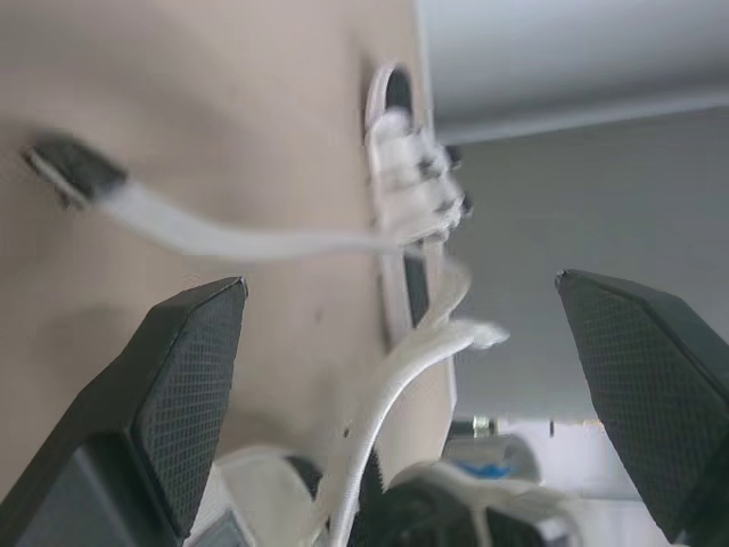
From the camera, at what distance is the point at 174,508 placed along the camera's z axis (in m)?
0.066

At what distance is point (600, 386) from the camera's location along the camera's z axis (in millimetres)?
88

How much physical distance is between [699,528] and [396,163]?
333mm

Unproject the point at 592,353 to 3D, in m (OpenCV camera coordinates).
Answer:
(0.046, 0.017, 0.091)

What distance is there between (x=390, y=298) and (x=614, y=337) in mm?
306

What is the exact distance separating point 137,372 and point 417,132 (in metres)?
0.353

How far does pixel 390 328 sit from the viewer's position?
1.274ft

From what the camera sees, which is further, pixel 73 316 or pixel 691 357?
pixel 73 316

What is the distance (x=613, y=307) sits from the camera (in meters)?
0.082

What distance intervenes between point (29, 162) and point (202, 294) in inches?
2.55

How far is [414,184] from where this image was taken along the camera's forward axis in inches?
14.66

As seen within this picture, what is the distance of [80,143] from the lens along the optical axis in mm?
120

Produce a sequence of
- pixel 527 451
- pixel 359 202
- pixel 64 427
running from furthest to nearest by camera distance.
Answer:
pixel 359 202
pixel 527 451
pixel 64 427

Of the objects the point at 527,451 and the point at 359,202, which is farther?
the point at 359,202

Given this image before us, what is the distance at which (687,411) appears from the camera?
2.53 inches

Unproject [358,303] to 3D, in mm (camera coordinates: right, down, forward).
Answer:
(-7, 23, 324)

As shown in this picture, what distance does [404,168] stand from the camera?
37.1cm

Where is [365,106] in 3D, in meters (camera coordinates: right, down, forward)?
(-0.003, -0.149, 0.405)

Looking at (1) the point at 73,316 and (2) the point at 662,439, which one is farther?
(1) the point at 73,316

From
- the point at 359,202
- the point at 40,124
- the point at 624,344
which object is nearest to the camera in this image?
the point at 624,344

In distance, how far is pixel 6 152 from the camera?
0.337 ft

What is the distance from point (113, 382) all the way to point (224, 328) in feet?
0.097

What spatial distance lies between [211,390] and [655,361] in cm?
7.5
